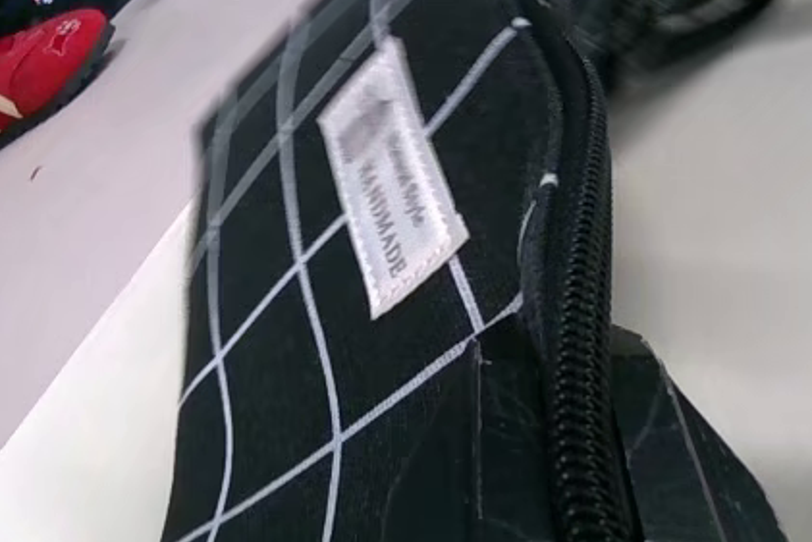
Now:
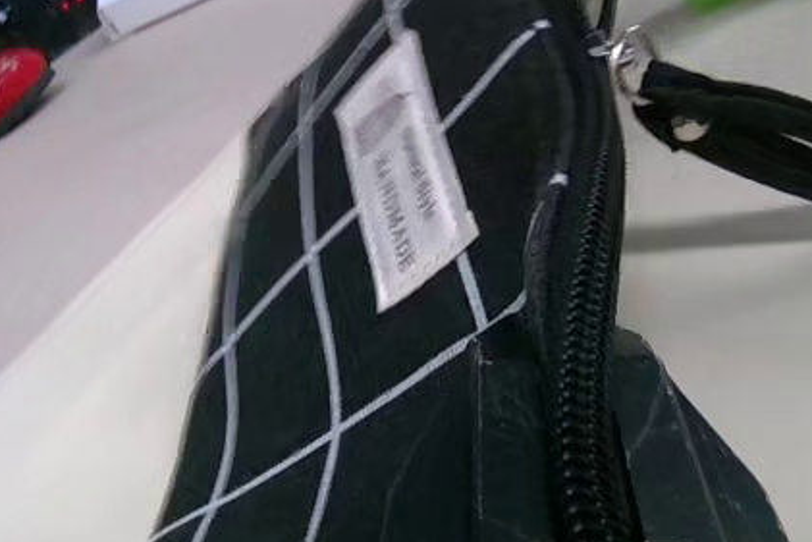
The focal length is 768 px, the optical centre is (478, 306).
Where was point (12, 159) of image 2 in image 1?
[88, 114]
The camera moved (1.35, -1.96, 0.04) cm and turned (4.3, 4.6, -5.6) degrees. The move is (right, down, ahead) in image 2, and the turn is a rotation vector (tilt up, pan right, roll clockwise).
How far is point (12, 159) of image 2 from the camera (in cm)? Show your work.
Match in image 1: (88, 114)
Lens distortion: small
Without the rotation = (88, 114) rotated by (-4.3, -4.6, 5.6) degrees = (34, 126)
Parallax in y = 126 - 159 = -33 px
Pixels from centre = 126 - 306 = -180 px
Depth = (focal length * move down - pixels from centre * move ahead) / parallax = (768 * (-1.96) - (-180) * 0.04) / (-33) = (-1505.28 - (-7.2)) / (-33) = -1498.08 / (-33) = 45.4 cm
